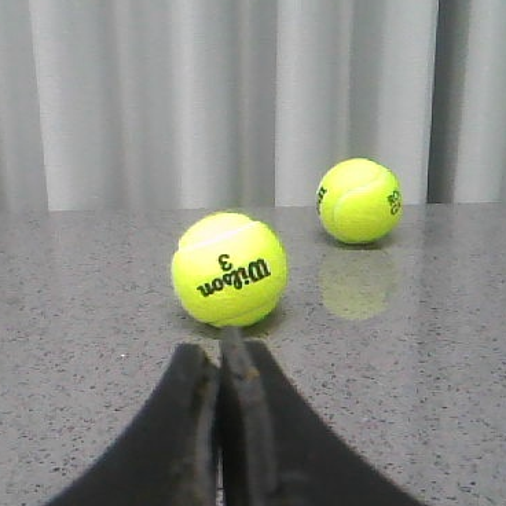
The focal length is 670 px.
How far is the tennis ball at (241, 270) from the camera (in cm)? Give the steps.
Actual size ≈ 6.8 cm
Edges: (171, 270), (288, 270)
Apparent size = 288 − 171 = 117 px
Distance = focal length × actual size / apparent size = 670 × 6.8 / 117 = 38.9 cm
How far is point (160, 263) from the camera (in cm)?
52.1
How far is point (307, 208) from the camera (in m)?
0.672
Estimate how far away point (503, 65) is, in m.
0.632
